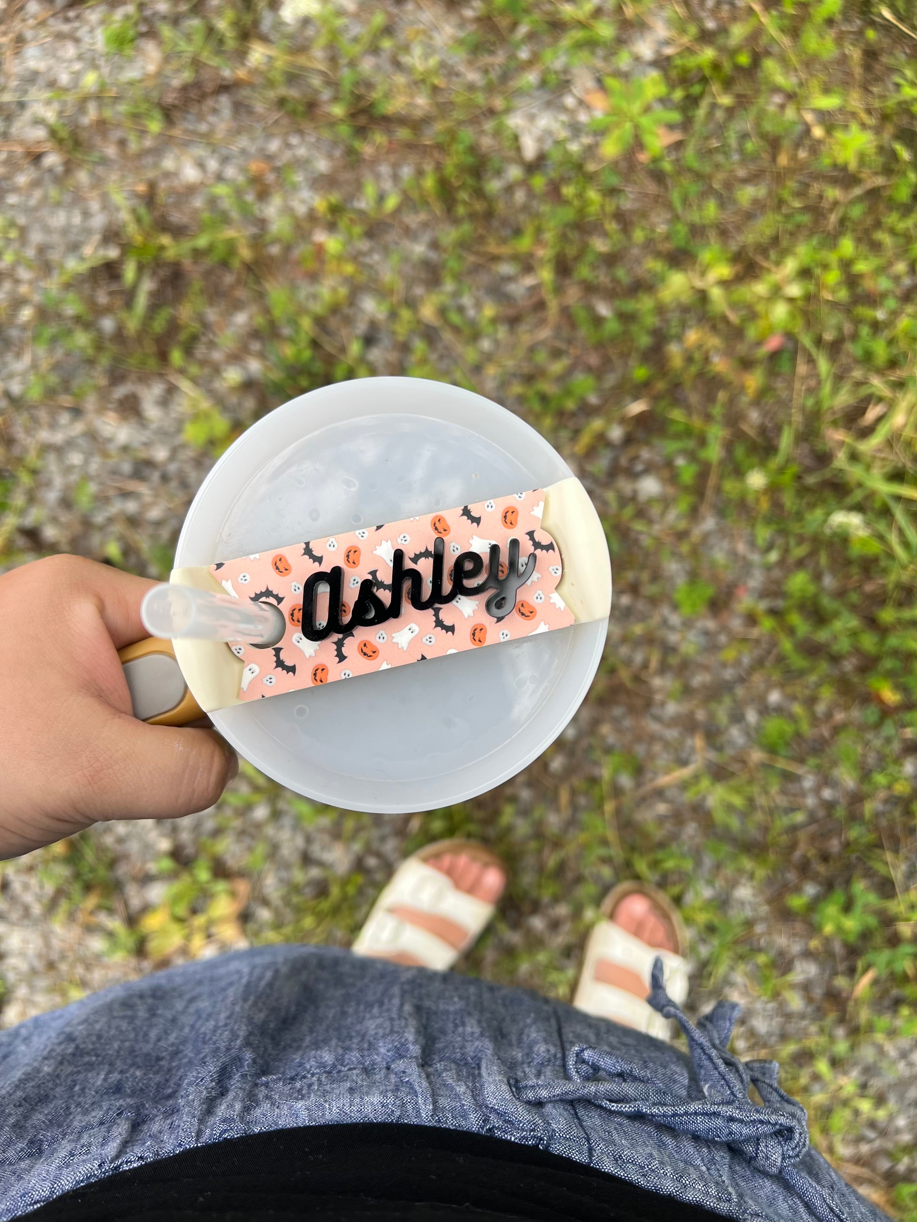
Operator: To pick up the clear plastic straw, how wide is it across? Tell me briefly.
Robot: About 9mm, judging by the image.
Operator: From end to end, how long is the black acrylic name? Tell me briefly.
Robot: Estimated 54mm.
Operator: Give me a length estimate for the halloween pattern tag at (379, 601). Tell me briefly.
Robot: It's 78mm long.
